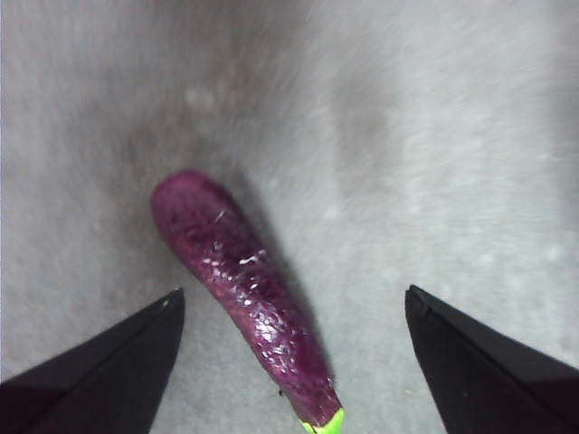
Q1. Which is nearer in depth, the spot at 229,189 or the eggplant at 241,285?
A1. The eggplant at 241,285 is closer.

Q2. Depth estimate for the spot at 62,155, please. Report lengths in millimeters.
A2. It's roughly 208 mm from the lens.

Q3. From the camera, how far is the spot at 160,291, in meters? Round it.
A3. 0.22 m.

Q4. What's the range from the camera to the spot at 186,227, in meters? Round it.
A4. The spot at 186,227 sits about 0.19 m away.

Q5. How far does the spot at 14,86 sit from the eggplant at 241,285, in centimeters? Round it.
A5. Best guess: 15 cm.

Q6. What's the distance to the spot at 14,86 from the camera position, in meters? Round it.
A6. Looks like 0.20 m.

